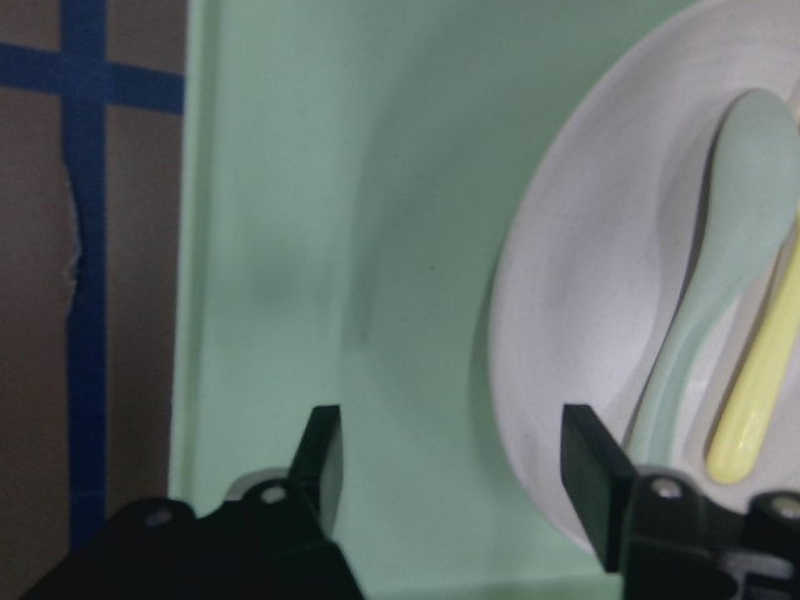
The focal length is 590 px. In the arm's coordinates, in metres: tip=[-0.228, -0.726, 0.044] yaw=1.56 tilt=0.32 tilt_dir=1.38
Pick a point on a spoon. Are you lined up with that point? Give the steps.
Spoon: at (754, 193)
Spot straight below the gripper: (408, 382)
Gap right in the picture ~ 0.113 m
Gap up in the picture ~ 0.060 m
Picture right, in the arm's axes = (cos(yaw), sin(yaw)) = (cos(1.56), sin(1.56)) = (0.011, 1.000)
Picture up, in the arm's axes = (-sin(yaw), cos(yaw)) = (-1.000, 0.011)
Move = gap right * picture right + gap up * picture up = 0.113 * (0.011, 1.000) + 0.060 * (-1.000, 0.011) = (-0.059, 0.114) m
New position = tip + move = (-0.228, -0.726) + (-0.059, 0.114) = (-0.287, -0.612) m
Distance to move = sqrt((-0.059)**2 + 0.114**2) = 0.128 m
Lined up (within 0.02 m)? 0.128 >= 0.02, so no
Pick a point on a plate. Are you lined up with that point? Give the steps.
Plate: at (598, 244)
Spot straight below the gripper: (408, 382)
Gap right in the picture ~ 0.069 m
Gap up in the picture ~ 0.043 m
Picture right, in the arm's axes = (cos(yaw), sin(yaw)) = (cos(1.56), sin(1.56)) = (0.011, 1.000)
Picture up, in the arm's axes = (-sin(yaw), cos(yaw)) = (-1.000, 0.011)
Move = gap right * picture right + gap up * picture up = 0.069 * (0.011, 1.000) + 0.043 * (-1.000, 0.011) = (-0.042, 0.069) m
New position = tip + move = (-0.228, -0.726) + (-0.042, 0.069) = (-0.270, -0.657) m
Distance to move = sqrt((-0.042)**2 + 0.069**2) = 0.081 m
Lined up (within 0.02 m)? 0.081 >= 0.02, so no
